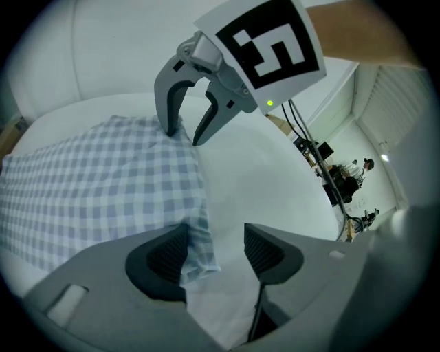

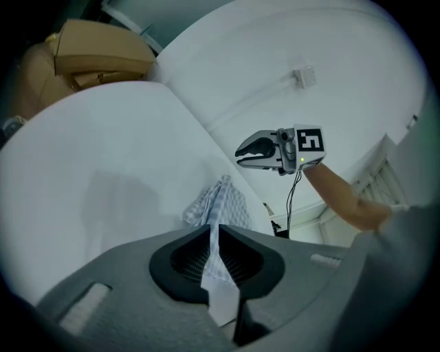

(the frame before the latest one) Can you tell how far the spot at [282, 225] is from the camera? 5.9 inches
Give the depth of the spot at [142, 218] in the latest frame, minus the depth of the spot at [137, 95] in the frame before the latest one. -5.2 inches
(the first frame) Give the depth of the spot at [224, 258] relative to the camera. 4.0 inches
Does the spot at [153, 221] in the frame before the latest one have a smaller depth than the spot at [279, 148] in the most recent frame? yes
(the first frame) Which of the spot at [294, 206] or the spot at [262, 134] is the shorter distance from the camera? the spot at [294, 206]
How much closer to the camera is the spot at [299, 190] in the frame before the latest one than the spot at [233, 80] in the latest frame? 3.9 inches
